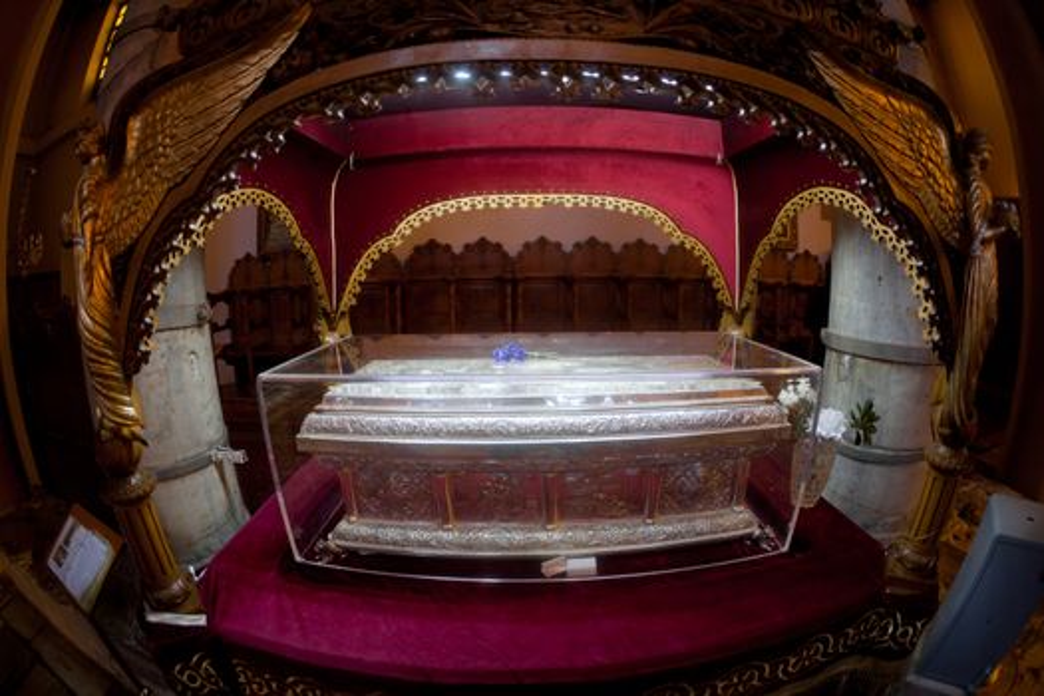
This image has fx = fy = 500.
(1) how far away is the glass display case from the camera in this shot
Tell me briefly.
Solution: Maybe 1.64 meters.
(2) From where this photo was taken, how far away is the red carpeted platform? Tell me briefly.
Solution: 1.56 meters or so.
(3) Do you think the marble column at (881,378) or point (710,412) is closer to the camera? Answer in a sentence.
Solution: I'd say point (710,412).
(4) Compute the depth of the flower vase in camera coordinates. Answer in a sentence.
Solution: The camera is 1.87 meters from the flower vase.
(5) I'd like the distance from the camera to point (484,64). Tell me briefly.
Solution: Around 1.46 meters.
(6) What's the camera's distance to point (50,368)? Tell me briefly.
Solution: Roughly 1.49 meters from the viewpoint.
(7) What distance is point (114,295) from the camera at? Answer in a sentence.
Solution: Its depth is about 1.31 meters.
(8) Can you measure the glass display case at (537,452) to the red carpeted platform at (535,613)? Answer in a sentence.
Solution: I get 0.49 meters.
